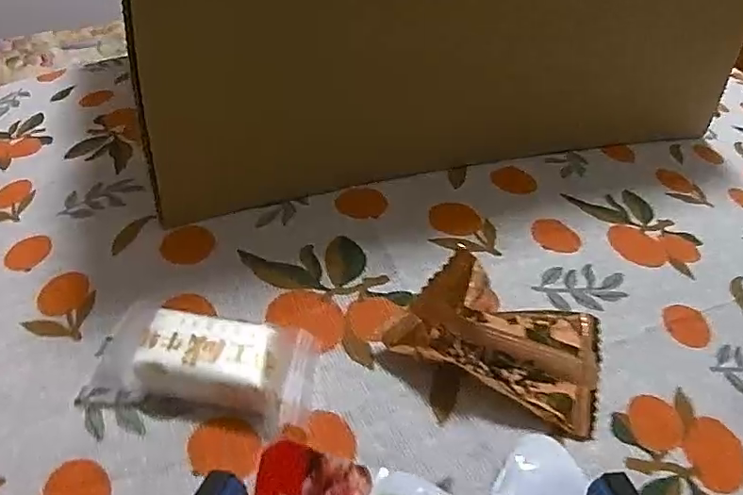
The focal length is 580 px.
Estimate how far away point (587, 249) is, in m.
0.219
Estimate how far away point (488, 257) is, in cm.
20.8
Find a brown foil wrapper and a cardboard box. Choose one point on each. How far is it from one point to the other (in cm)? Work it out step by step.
Brown foil wrapper: pixel (542, 360), depth ≈ 15.6 cm
Cardboard box: pixel (332, 20), depth ≈ 16.6 cm
Offset in the image plane ≈ 12.4 cm
Depth offset = 16.6 − 15.6 = 1.0 cm
Distance = √(offset in the image plane² + depth offset²) = √(12.4² + 1.0²) = 12.4 cm
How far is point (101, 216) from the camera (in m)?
0.200
